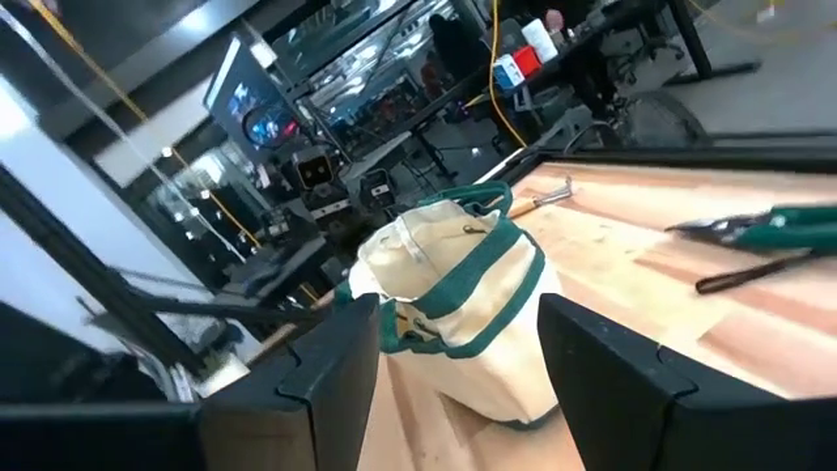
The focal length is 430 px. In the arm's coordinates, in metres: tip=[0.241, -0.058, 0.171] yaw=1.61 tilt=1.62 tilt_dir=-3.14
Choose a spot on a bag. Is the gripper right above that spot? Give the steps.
Bag: at (450, 308)
Going straight down, the gripper lands: below the image
Gap right in the image ≈ -0.039 m
Gap up in the image ≈ 0.141 m
Image right, in the arm's axes = (cos(yaw), sin(yaw)) = (cos(1.61), sin(1.61)) = (-0.039, 0.999)
Image up, in the arm's axes = (-sin(yaw), cos(yaw)) = (-0.999, -0.039)
Move = gap right × image right + gap up × image up = -0.039 × (-0.039, 0.999) + 0.141 × (-0.999, -0.039) = (-0.139, -0.044) m
Goal = tip + move = (0.241, -0.058) + (-0.139, -0.044) = (0.102, -0.102) m
Length of the move = √((-0.139)² + (-0.044)²) = 0.146 m
Lined up (within 0.02 m)? 0.146 ≥ 0.02, so no
